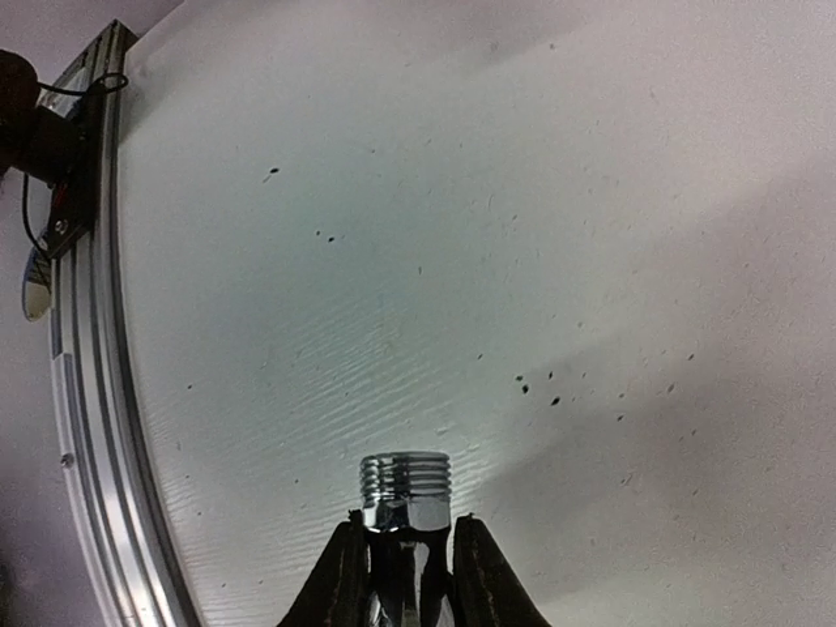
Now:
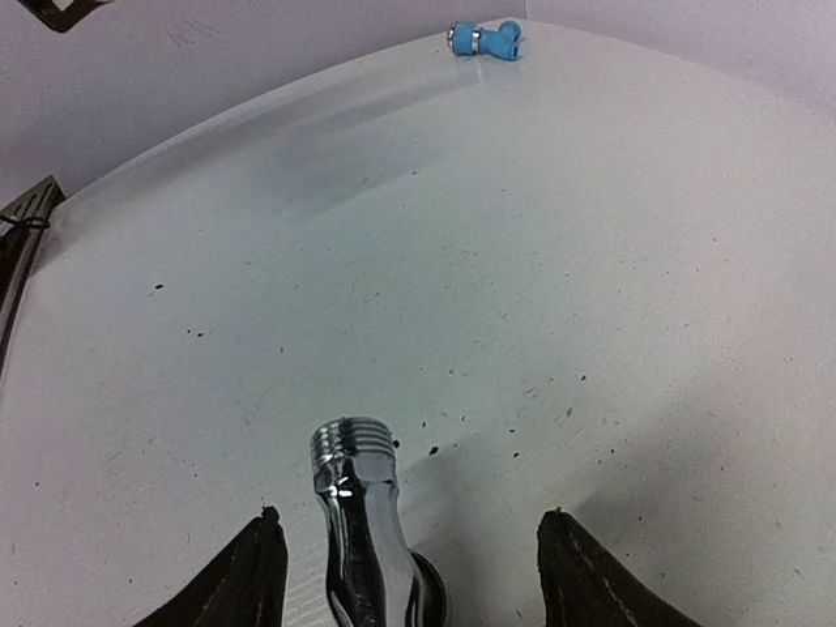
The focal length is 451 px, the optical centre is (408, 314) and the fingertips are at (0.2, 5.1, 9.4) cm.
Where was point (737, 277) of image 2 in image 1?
out of view
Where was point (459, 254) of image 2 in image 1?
[600, 179]
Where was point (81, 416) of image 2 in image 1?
[221, 320]
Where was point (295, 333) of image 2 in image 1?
[433, 252]
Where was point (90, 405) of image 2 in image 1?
[228, 309]
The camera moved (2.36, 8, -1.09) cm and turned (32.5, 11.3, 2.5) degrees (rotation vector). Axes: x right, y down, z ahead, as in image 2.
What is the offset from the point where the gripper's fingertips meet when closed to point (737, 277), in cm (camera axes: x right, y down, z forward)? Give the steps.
Same point in image 1: out of view, so can't triangulate
Depth ≈ 17.4 cm
Right of the camera ≈ 15.6 cm
Down from the camera ≈ -1.7 cm
From the fingertips = (right, down, depth) − fingertips = (15.6, -1.7, 17.4) − (0.2, 5.1, 9.4) = (15.4, -6.8, 8.0) cm
Between the fingers? no
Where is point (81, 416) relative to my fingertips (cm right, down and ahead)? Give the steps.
Same point in image 1: (221, 320)
Lens distortion: too large to triangulate
Depth ≈ 19.0 cm
Right of the camera ≈ -17.2 cm
Down from the camera ≈ 5.4 cm
From the fingertips = (right, down, depth) − fingertips = (-17.2, 5.4, 19.0) − (0.2, 5.1, 9.4) = (-17.4, 0.3, 9.6) cm
Between the fingers? no
